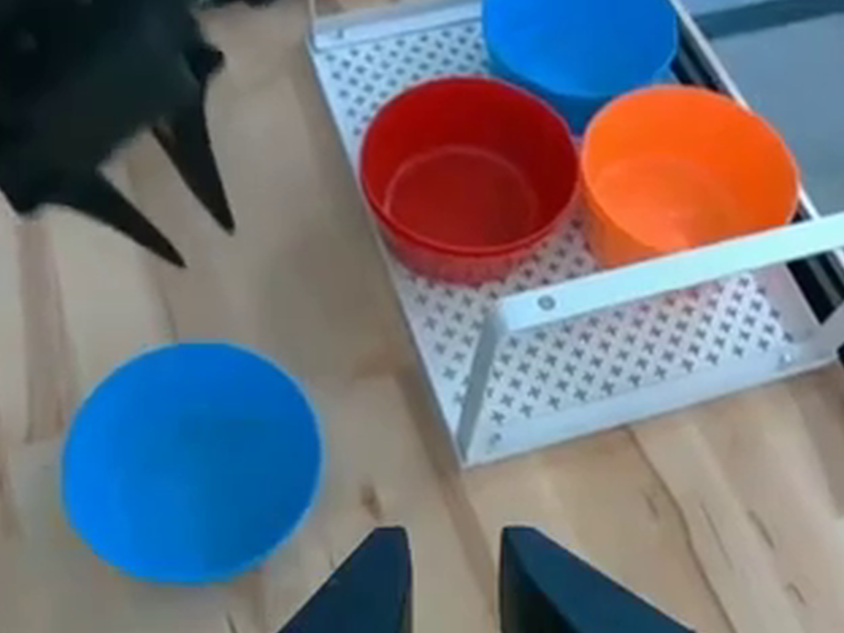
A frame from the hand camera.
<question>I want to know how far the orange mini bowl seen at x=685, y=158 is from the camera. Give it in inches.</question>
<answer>20.5 in.</answer>
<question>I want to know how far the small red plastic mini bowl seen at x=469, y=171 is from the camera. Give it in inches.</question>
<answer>20.5 in.</answer>
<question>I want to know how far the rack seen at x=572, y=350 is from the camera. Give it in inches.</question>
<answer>19.1 in.</answer>
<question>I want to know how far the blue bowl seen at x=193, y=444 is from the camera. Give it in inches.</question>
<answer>18.0 in.</answer>
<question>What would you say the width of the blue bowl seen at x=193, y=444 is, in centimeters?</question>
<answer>11.9 cm.</answer>
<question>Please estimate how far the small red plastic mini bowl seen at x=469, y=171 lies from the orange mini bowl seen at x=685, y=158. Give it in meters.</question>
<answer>0.129 m.</answer>
